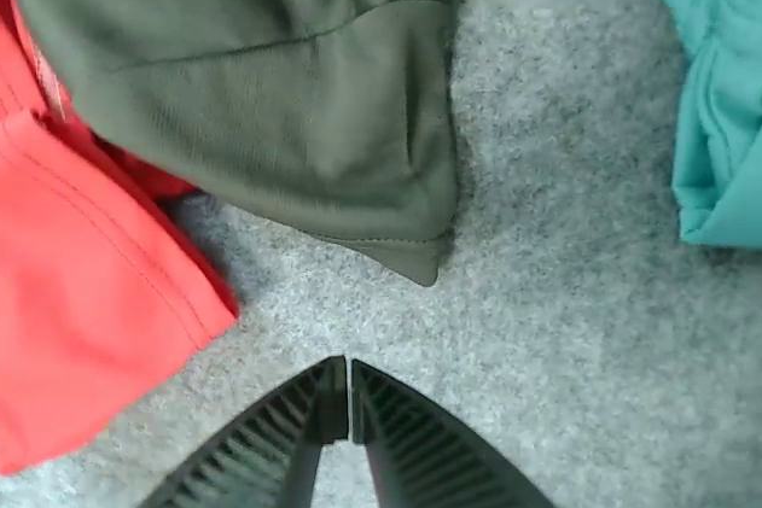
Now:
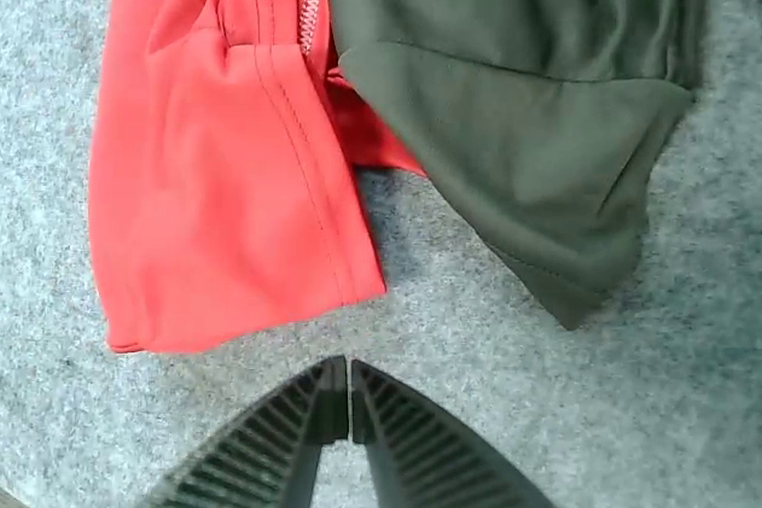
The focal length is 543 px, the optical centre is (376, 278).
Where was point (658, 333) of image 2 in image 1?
[518, 253]
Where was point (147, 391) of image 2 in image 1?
[74, 492]
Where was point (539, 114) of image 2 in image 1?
[304, 80]
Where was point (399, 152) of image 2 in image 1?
hidden
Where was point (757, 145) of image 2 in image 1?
[541, 22]
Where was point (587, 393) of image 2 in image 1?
[476, 338]
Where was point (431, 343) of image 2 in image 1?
[314, 345]
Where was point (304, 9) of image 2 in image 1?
[39, 61]
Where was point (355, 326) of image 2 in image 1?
[237, 356]
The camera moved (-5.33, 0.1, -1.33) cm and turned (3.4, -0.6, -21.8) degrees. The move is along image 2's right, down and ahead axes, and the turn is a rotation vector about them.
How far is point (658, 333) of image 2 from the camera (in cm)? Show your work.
Same point in image 1: (518, 253)
Lens distortion: small
Without the rotation = (518, 253) rotated by (-3.4, 0.6, 21.8) degrees = (517, 340)
Parallax in x = 517 - 658 = -141 px
Pixels from centre = 517 - 376 = 141 px
Depth = (focal length * move right - pixels from centre * move ahead) / parallax = (543 * (-5.33) - 141 * (-1.33)) / (-141) = (-2894.19 - (-187.53)) / (-141) = -2706.66 / (-141) = 19.2 cm
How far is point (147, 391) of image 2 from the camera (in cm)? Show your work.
Same point in image 1: (74, 492)
Lens distortion: small
Without the rotation = (74, 492) rotated by (-3.4, 0.6, 21.8) degrees = (11, 398)
Parallax in x = 11 - 147 = -136 px
Pixels from centre = 11 - 376 = -365 px
Depth = (focal length * move right - pixels from centre * move ahead) / parallax = (543 * (-5.33) - (-365) * (-1.33)) / (-136) = (-2894.19 - 485.45) / (-136) = -3379.64 / (-136) = 24.9 cm
